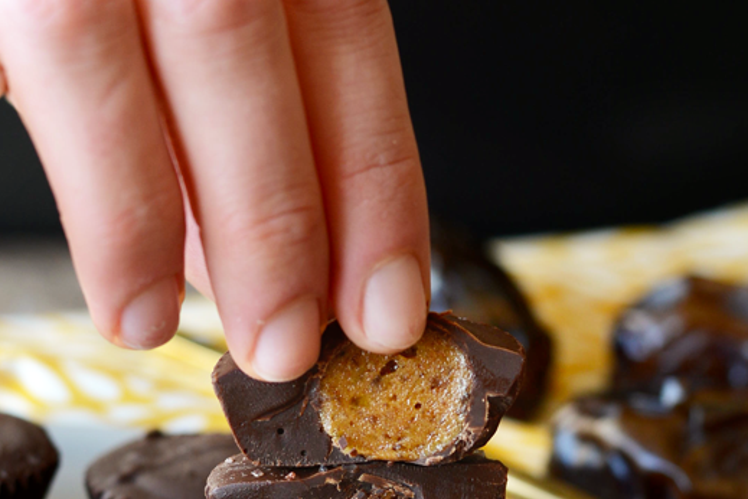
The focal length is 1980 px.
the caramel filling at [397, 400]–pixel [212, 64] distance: 5.8 centimeters.
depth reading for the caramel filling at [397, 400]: 28.6 centimeters.
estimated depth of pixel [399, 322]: 27.1 centimeters.
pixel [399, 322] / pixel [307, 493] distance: 3.3 centimeters.
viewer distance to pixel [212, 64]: 25.8 centimeters.
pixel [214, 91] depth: 25.9 centimeters.
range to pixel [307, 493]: 28.9 centimeters.
